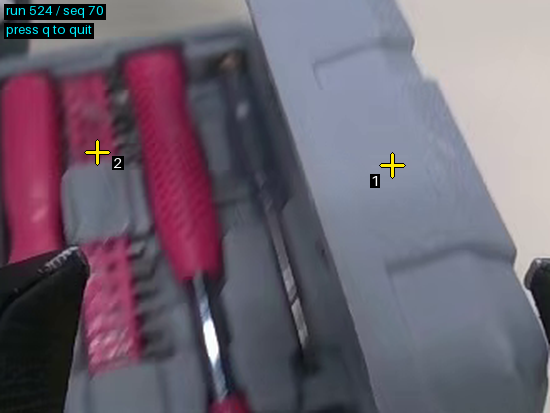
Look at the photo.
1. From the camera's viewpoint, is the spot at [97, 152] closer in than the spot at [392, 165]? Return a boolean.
False
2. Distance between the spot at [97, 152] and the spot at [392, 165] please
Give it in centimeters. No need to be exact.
16 cm.
